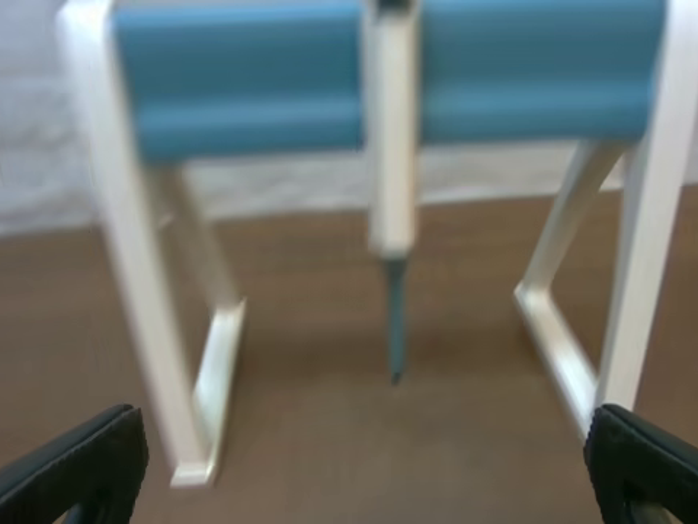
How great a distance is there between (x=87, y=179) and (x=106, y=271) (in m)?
0.118

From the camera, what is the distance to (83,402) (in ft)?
1.272

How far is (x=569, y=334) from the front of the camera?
398mm

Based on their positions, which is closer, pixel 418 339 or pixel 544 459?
pixel 544 459

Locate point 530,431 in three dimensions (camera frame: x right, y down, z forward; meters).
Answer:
(0.133, 0.125, 0.344)

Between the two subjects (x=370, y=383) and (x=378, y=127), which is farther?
(x=370, y=383)

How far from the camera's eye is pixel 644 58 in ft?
0.742

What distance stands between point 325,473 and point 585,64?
11.57 inches

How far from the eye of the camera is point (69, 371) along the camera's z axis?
0.414m

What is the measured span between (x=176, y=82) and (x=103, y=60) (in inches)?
1.26

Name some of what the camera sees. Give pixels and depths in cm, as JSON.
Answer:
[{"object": "pipette", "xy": [391, 189], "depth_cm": 22.8}, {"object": "white stand", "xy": [383, 73], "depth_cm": 21.5}]

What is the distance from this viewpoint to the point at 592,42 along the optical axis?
224 mm

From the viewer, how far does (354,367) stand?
1.322 feet

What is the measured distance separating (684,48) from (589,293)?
0.287 meters

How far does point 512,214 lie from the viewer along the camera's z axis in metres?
0.580

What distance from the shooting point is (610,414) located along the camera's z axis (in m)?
0.087

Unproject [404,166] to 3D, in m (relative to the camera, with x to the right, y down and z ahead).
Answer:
(0.027, -0.045, 0.227)
